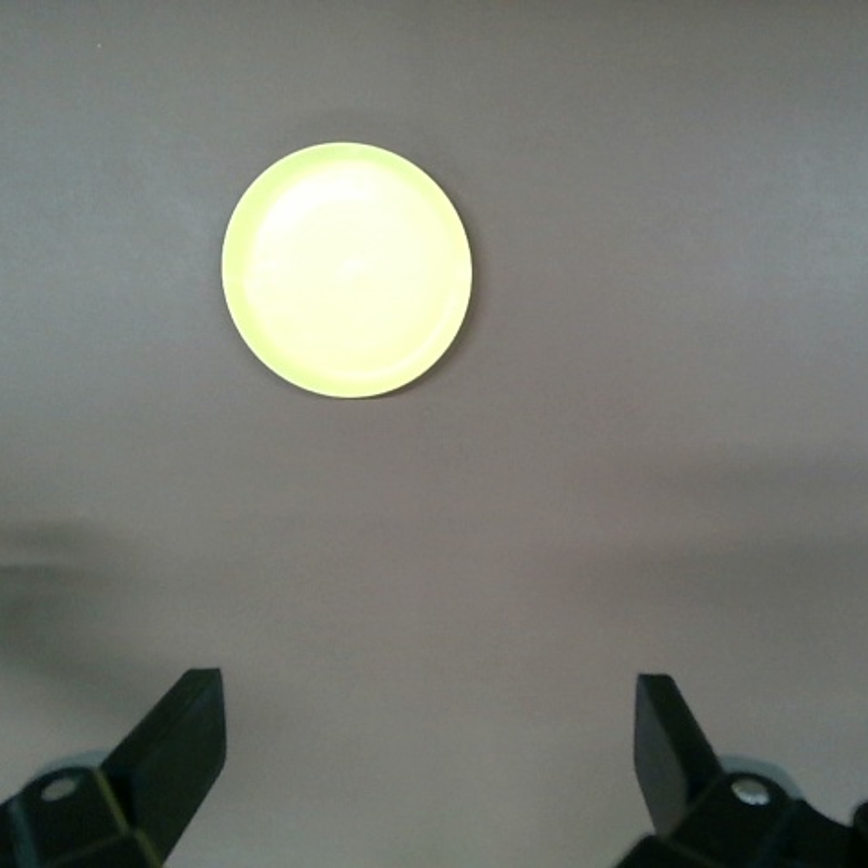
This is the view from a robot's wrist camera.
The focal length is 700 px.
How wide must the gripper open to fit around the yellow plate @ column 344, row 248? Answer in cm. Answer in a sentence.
In reality, the yellow plate @ column 344, row 248 is 18.3 cm wide.
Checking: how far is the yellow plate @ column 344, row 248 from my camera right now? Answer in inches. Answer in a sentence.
The camera is separated from the yellow plate @ column 344, row 248 by 20.5 in.
